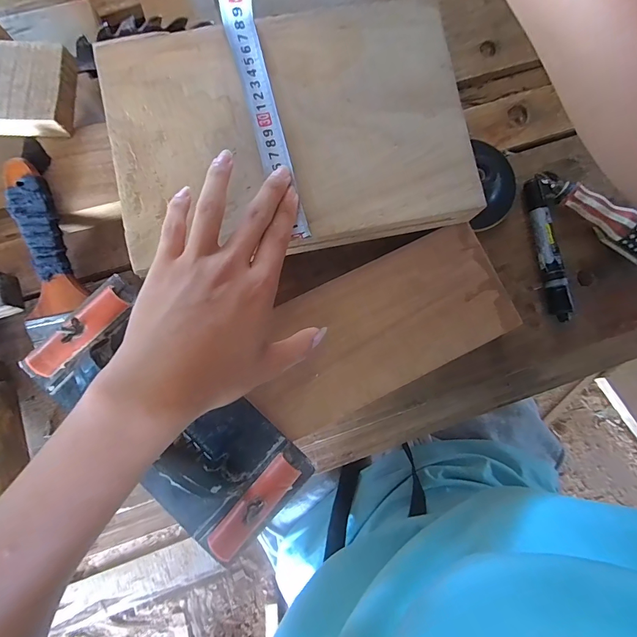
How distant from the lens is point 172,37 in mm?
293

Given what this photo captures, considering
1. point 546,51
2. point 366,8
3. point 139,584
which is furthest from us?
point 139,584

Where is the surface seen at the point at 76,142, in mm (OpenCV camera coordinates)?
(-208, -151, 318)

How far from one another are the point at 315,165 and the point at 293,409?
0.634ft

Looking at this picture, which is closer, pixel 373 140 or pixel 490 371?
pixel 373 140

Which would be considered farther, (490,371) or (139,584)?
(139,584)

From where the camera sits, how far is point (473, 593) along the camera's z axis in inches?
9.49

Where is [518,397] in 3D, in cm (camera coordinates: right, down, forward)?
(19.5, 7.7, 36.2)

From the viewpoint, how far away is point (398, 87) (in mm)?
295

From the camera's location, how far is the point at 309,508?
1.496ft

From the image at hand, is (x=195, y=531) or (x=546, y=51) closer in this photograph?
(x=546, y=51)

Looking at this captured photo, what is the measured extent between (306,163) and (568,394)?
132.4cm

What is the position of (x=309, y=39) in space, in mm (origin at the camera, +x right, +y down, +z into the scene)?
(-8, -226, 300)

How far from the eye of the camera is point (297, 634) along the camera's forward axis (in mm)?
293

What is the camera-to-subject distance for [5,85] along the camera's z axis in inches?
11.73

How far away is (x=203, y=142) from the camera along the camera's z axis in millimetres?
286

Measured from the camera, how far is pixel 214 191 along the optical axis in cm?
24.1

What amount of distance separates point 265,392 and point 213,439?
0.174 feet

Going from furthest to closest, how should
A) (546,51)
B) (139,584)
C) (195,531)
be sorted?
(139,584)
(195,531)
(546,51)

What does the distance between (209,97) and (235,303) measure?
0.179m

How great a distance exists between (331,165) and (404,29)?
132 millimetres

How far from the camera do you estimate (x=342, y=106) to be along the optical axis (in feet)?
0.963

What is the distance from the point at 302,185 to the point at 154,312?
14.6 centimetres
